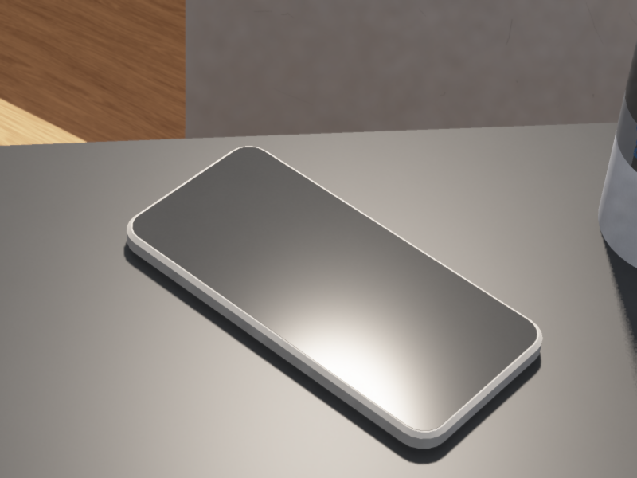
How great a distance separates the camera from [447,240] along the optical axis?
0.637m

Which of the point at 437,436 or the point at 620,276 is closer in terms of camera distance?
the point at 437,436

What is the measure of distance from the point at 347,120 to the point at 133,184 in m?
0.886

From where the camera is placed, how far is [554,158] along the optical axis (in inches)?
26.49

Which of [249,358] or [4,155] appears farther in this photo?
[4,155]

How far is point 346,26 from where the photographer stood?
146.1 centimetres

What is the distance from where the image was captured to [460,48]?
1.403 meters

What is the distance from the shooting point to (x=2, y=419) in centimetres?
56.5

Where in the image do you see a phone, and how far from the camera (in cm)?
(337, 295), 60.2 cm

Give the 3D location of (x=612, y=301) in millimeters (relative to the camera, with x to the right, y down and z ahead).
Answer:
(104, 22, 619)

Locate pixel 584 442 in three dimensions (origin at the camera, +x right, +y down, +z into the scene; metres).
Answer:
(0.087, 0.067, 0.572)

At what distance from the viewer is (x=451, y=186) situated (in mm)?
658

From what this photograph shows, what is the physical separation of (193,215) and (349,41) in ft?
2.823

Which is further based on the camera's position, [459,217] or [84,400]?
[459,217]

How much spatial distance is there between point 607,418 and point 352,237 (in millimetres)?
112

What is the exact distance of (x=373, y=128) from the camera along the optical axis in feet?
4.966

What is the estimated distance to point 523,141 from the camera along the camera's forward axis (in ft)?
2.228

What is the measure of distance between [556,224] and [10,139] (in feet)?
2.044
